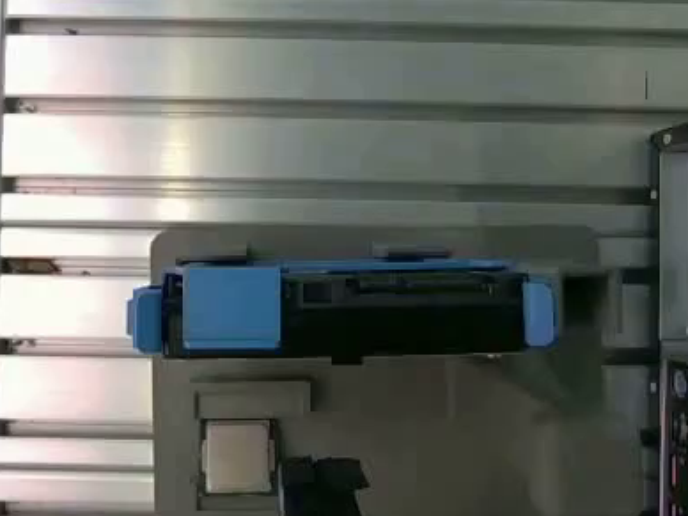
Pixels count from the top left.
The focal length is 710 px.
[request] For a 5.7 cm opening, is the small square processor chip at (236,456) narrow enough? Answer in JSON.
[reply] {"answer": true}
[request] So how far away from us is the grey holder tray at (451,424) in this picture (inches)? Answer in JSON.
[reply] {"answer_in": 13.3}
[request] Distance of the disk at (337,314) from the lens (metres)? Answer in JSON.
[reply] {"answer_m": 0.192}
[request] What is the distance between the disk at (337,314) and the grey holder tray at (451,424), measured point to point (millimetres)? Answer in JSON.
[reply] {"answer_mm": 175}
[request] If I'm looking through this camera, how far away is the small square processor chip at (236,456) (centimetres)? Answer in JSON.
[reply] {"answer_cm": 32.6}
